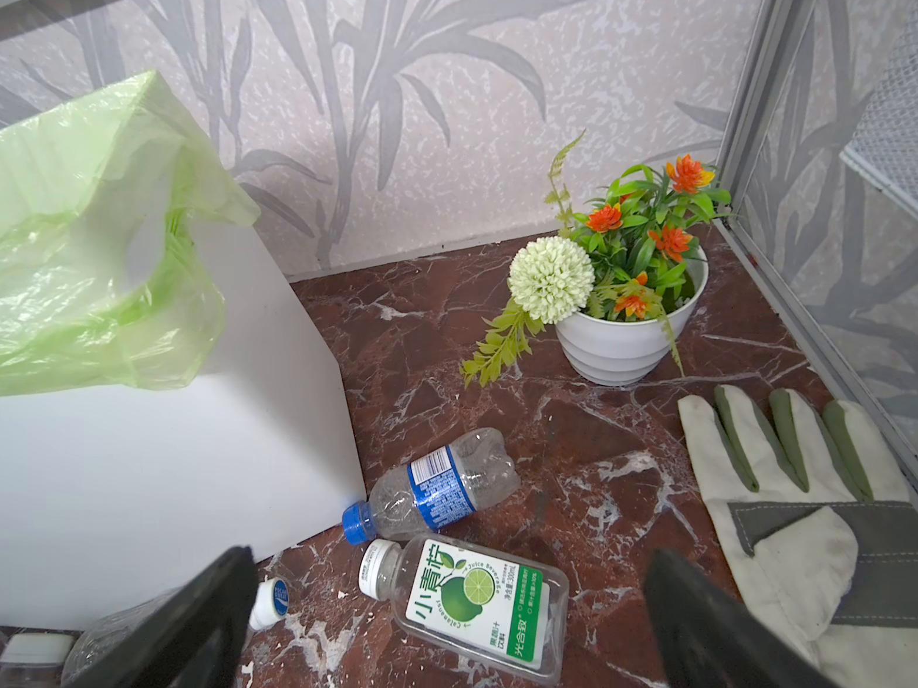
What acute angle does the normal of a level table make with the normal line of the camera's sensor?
40°

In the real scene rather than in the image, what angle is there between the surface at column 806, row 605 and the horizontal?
11°

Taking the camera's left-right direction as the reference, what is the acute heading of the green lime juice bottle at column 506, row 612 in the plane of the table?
16°

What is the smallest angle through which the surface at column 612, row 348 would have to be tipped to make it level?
81°

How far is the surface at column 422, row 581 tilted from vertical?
86°

